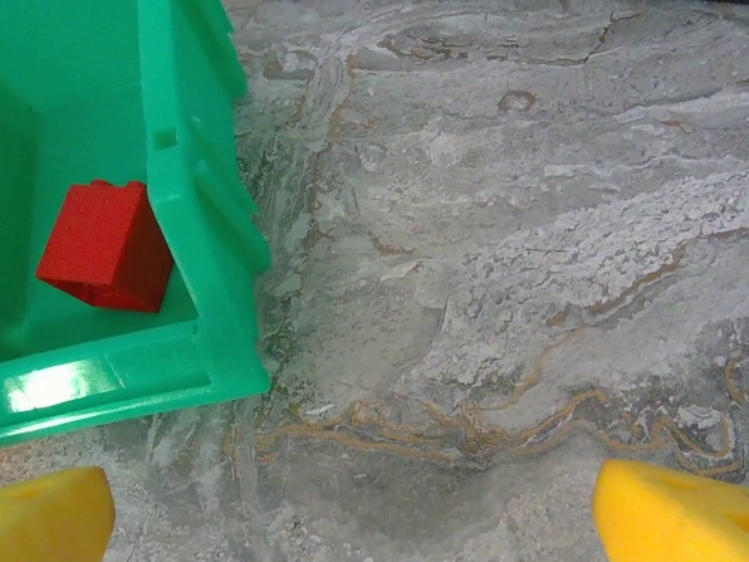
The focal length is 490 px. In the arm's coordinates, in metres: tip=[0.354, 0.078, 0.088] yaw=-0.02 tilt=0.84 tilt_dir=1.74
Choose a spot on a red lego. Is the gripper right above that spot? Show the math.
Red lego: pixel (108, 254)
Where the gripper would land: (400, 491)
Gap right in the picture ≈ -0.093 m
Gap up in the picture ≈ 0.077 m
Picture right, in the arm's axes = (cos(yaw), sin(yaw)) = (cos(-0.02), sin(-0.02)) = (1.000, -0.020)
Picture up, in the arm's axes = (-sin(yaw), cos(yaw)) = (0.020, 1.000)
Move = gap right × picture right + gap up × picture up = -0.093 × (1.000, -0.020) + 0.077 × (0.020, 1.000) = (-0.091, 0.079) m
New position = tip + move = (0.354, 0.078) + (-0.091, 0.079) = (0.263, 0.157) m
Length of the move = √((-0.091)² + 0.079²) = 0.121 m
Lined up (within 0.02 m)? 0.121 ≥ 0.02, so no
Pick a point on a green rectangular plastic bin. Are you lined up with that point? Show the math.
Green rectangular plastic bin: pixel (68, 93)
Where the gripper would land: (400, 491)
Gap right in the picture ≈ -0.149 m
Gap up in the picture ≈ 0.181 m
Picture right, in the arm's axes = (cos(yaw), sin(yaw)) = (cos(-0.02), sin(-0.02)) = (1.000, -0.020)
Picture up, in the arm's axes = (-sin(yaw), cos(yaw)) = (0.020, 1.000)
Move = gap right × picture right + gap up × picture up = -0.149 × (1.000, -0.020) + 0.181 × (0.020, 1.000) = (-0.145, 0.184) m
New position = tip + move = (0.354, 0.078) + (-0.145, 0.184) = (0.209, 0.262) m
Length of the move = √((-0.145)² + 0.184²) = 0.234 m
Lined up (within 0.02 m)? 0.234 ≥ 0.02, so no
